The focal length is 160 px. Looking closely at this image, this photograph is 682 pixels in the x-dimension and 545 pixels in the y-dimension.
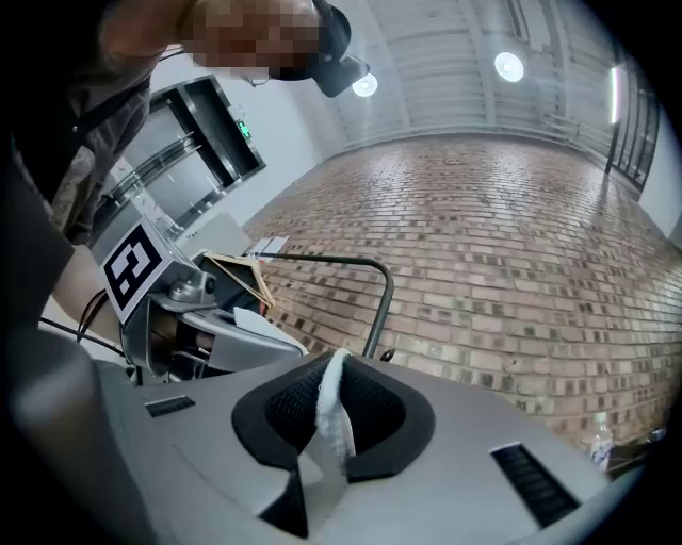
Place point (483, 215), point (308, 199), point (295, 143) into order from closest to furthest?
point (483, 215)
point (308, 199)
point (295, 143)

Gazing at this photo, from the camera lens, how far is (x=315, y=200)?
1.659 meters

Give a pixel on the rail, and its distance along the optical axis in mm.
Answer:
(386, 296), 403 mm

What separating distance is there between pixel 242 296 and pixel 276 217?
1.304m

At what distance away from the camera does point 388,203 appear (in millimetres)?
1106

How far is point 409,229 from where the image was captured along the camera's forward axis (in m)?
0.853

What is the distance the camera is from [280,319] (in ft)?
2.493

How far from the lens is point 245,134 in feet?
6.122

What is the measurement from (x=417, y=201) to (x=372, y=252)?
1.830ft

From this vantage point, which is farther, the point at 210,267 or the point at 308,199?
the point at 308,199

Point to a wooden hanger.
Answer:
(242, 280)

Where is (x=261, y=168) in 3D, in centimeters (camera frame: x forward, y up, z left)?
(228.6, 174.0, 135.1)

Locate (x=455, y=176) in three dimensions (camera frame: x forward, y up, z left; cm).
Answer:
(108.4, 81.4, -97.4)

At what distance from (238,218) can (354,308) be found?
7.987 feet

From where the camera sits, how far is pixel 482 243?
0.619 m

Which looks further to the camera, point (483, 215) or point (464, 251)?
point (483, 215)

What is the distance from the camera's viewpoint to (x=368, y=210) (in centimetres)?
114.1

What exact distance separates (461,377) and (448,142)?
3084mm

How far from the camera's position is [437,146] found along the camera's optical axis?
5.844ft
